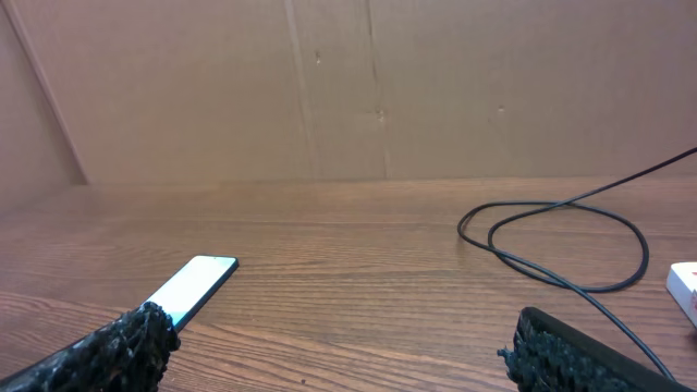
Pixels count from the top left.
* **required lateral move for the phone at pixel (182, 295):** left
* **the phone at pixel (182, 295) forward offset from the jaw tips along the approach axis (millimeters):** 256
